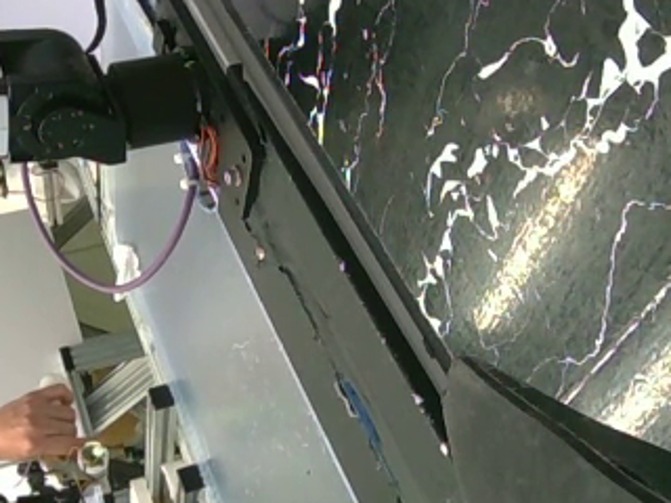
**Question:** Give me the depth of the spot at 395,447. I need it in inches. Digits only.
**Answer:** 17.2

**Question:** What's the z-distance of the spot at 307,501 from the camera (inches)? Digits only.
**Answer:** 23.0

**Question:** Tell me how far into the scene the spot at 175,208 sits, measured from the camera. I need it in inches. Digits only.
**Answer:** 29.2

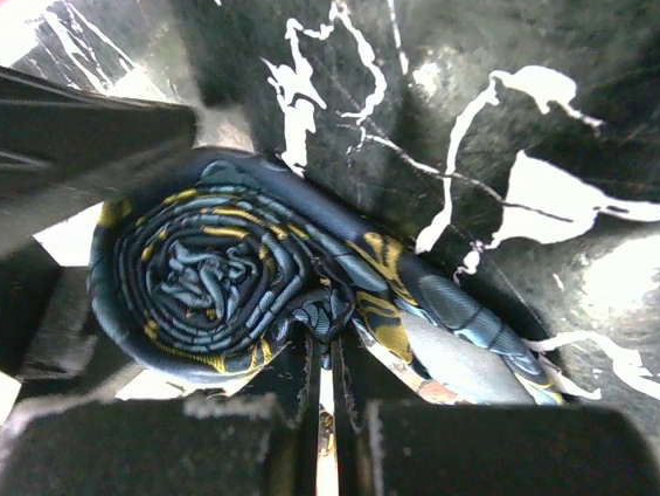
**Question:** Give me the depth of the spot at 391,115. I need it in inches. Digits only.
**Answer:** 2.8

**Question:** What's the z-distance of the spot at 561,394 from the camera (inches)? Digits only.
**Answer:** 4.4

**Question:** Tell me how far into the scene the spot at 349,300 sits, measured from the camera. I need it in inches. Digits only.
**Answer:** 4.6

